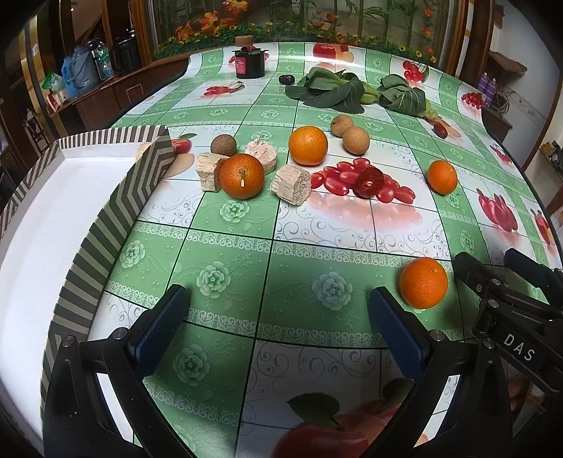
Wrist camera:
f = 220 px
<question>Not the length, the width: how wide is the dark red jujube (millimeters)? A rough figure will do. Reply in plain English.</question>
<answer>Maybe 19mm.</answer>
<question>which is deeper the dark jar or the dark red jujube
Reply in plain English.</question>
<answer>the dark jar</answer>
